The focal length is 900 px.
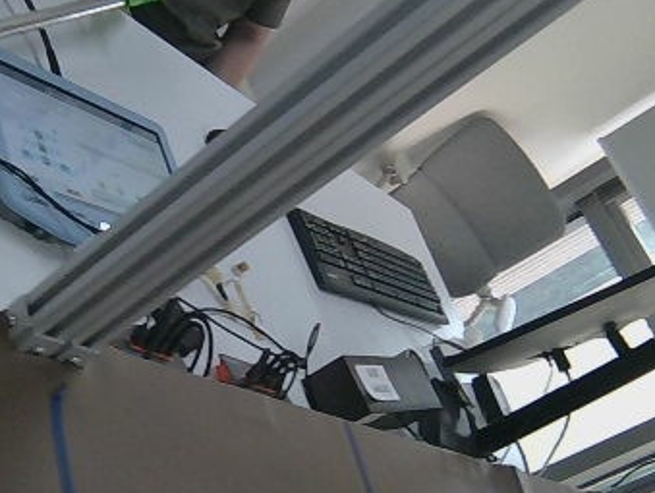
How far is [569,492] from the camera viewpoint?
0.99 meters

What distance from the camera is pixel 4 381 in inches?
21.20

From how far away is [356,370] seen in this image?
891 mm

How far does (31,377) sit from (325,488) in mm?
251

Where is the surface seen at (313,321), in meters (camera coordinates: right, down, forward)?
(-0.015, 0.086, 1.033)

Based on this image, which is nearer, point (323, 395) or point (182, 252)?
point (182, 252)

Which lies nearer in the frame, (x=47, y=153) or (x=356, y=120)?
(x=356, y=120)

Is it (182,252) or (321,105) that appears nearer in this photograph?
(321,105)

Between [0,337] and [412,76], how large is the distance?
0.30 meters

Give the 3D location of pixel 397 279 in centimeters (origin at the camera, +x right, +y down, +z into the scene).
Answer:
(9.3, 4.5, 123.9)

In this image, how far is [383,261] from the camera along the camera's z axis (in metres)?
1.24

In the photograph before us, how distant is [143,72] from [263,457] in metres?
0.65

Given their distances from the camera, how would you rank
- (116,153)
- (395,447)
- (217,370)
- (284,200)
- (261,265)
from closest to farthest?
1. (284,200)
2. (395,447)
3. (217,370)
4. (116,153)
5. (261,265)

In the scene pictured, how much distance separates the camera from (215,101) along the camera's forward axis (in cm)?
124.3

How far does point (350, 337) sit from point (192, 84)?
1.388 feet

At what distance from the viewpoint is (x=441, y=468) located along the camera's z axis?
0.83 m

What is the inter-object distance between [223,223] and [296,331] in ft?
1.60

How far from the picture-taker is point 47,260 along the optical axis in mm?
780

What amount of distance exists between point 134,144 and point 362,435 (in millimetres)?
422

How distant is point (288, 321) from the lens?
995 millimetres

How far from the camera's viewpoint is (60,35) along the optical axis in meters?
1.07

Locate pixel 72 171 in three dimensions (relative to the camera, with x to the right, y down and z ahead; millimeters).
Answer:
(-254, -76, 887)

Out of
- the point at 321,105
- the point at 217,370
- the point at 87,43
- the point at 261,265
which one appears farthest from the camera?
the point at 87,43
